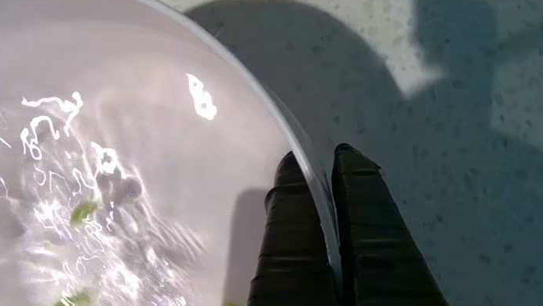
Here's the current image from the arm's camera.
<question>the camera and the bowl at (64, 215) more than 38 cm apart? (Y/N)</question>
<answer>N</answer>
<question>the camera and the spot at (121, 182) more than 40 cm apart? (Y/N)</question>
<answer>N</answer>
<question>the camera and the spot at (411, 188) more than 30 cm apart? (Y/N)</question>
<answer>N</answer>
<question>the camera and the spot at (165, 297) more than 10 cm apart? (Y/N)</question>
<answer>Y</answer>
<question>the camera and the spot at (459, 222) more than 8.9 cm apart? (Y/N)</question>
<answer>Y</answer>
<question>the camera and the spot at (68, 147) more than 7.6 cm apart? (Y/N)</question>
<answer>Y</answer>
